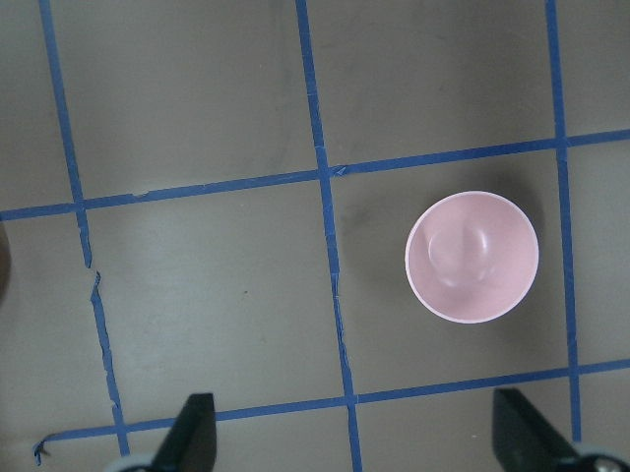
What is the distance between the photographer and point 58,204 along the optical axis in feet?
1.47

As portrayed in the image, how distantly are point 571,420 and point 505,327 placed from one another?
0.418 ft

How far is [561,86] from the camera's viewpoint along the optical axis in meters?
0.44

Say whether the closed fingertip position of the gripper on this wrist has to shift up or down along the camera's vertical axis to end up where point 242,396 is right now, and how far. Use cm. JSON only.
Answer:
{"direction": "down", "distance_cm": 10.8}

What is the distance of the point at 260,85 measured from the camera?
1.434ft

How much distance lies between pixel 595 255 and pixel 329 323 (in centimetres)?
27.9

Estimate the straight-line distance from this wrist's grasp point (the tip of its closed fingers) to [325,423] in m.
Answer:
0.35

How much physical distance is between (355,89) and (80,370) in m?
0.40

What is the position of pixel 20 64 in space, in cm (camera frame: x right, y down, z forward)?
(-28.2, -16.5, 43.2)

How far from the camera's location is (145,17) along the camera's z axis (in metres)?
0.43

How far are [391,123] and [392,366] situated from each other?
0.25 meters

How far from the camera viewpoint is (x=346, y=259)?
18.10 inches

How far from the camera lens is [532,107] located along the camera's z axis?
0.44 meters

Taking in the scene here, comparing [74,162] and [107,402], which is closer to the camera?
[74,162]

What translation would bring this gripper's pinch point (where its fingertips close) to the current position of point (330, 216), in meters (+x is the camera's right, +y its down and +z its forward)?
(0.002, -0.078, 0.294)

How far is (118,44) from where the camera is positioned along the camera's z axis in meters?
0.43

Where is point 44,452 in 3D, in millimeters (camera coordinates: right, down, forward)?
(-287, 228, 480)

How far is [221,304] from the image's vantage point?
46.3cm

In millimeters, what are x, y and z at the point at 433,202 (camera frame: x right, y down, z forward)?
(117, -35, 455)

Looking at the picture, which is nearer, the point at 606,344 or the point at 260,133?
the point at 260,133

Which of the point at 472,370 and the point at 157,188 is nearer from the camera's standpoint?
the point at 157,188

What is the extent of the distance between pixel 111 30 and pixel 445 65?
318mm

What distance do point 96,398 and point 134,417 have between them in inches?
1.69

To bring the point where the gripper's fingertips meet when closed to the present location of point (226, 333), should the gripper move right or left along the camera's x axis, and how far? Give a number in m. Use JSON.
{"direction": "left", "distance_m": 0.103}

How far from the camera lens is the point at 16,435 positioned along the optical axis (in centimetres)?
47.7
